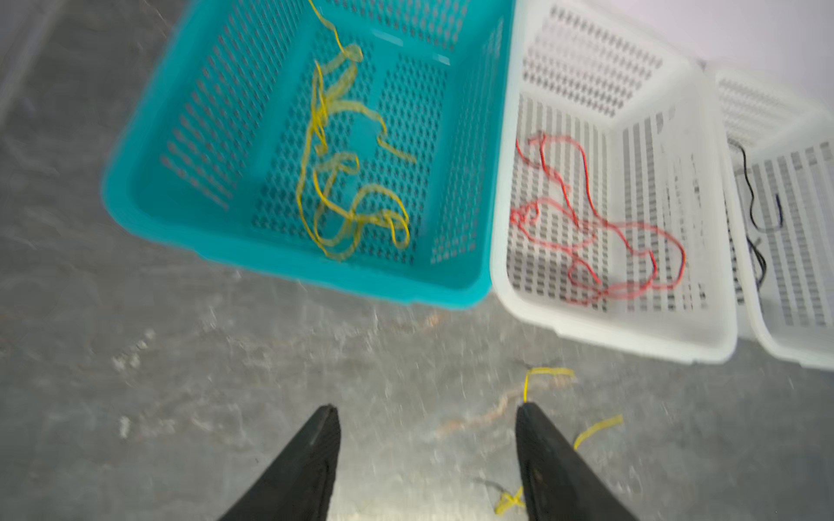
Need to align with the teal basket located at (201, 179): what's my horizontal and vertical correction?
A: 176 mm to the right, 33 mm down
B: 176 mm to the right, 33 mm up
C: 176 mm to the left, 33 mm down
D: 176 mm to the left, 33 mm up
D: 176 mm to the left, 33 mm up
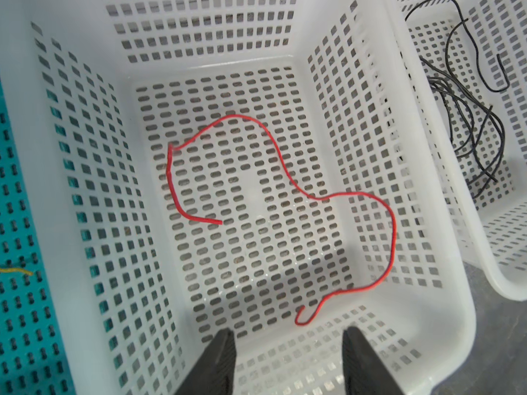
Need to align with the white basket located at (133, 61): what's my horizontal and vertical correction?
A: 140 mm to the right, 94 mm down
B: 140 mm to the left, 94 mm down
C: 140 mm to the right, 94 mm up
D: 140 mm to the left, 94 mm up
D: 140 mm to the left, 94 mm up
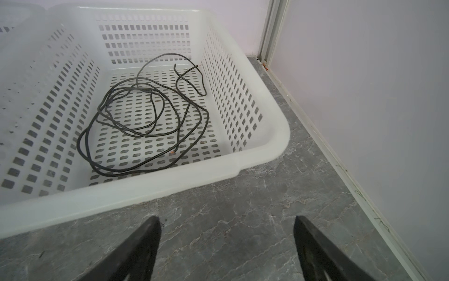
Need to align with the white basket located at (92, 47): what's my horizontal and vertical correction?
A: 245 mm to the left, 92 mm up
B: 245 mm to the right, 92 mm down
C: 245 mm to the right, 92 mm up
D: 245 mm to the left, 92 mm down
A: 245 mm to the left, 92 mm up
